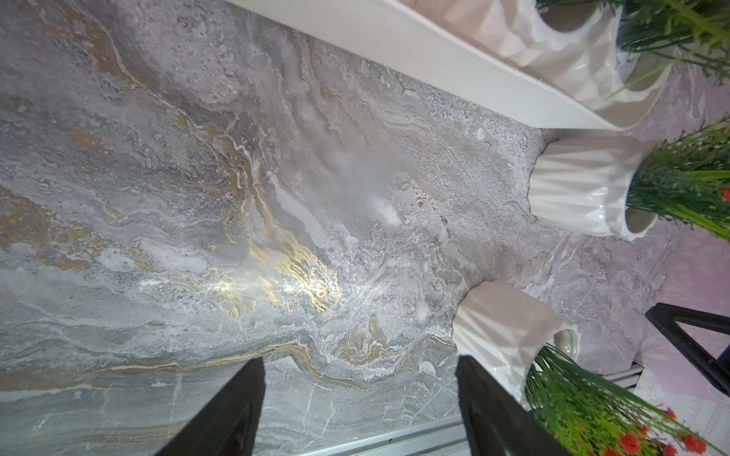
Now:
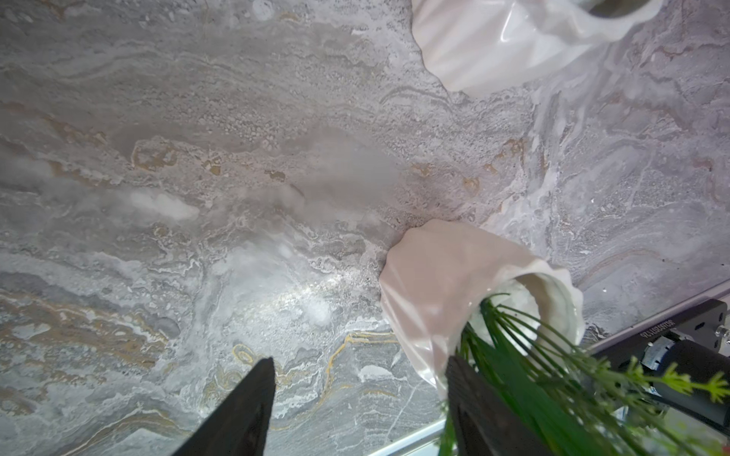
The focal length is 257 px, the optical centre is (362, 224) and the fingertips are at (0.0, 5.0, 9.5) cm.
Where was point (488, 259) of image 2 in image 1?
[553, 314]
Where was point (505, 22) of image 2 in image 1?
[593, 210]
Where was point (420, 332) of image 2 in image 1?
[509, 344]
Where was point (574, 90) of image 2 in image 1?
[575, 238]
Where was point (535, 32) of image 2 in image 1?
[603, 221]
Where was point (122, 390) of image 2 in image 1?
[297, 322]
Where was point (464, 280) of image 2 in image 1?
[542, 322]
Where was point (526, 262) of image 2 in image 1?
[569, 323]
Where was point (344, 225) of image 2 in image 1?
[458, 264]
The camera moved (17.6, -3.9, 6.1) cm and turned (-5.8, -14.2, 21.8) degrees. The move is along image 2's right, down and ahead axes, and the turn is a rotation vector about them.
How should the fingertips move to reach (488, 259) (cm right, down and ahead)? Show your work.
Same point in image 1: (553, 314)
Lens distortion: small
Without the rotation = (553, 314) rotated by (5.8, 14.2, -21.8) degrees = (694, 197)
Disparity in x = 694 - 488 = 206 px
Pixels from centre = 694 - 362 = 332 px
Depth = (focal length · move right - pixels from centre · move ahead) / disparity = (257 · 17.6 - 332 · 6.1) / 206 = (4523.2 - 2025.2) / 206 = 2498 / 206 = 12.1 cm
Right of the camera = (x - centre x) · depth / focal length = (488 - 362) · 12.1 / 257 = 5.9 cm
Down from the camera = (y - centre y) · depth / focal length = (259 - 224) · 12.1 / 257 = 1.6 cm
From the fingertips = (right, down, depth) - fingertips = (5.9, 1.6, 12.1) - (0.0, 5.0, 9.5) = (5.9, -3.4, 2.6) cm
Between the fingers? no
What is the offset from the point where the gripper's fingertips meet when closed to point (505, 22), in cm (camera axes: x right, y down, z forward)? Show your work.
Same point in image 1: (593, 210)
Lens distortion: small
Without the rotation = (593, 210) rotated by (5.8, 14.2, -21.8) degrees = (717, 43)
Disparity in x = 717 - 505 = 212 px
Pixels from centre = 717 - 362 = 355 px
Depth = (focal length · move right - pixels from centre · move ahead) / disparity = (257 · 17.6 - 355 · 6.1) / 212 = (4523.2 - 2165.5) / 212 = 2357.7 / 212 = 11.1 cm
Right of the camera ≈ 6.2 cm
Down from the camera ≈ -8.2 cm
From the fingertips = (right, down, depth) - fingertips = (6.2, -8.2, 11.1) - (0.0, 5.0, 9.5) = (6.2, -13.2, 1.6) cm
Between the fingers? no
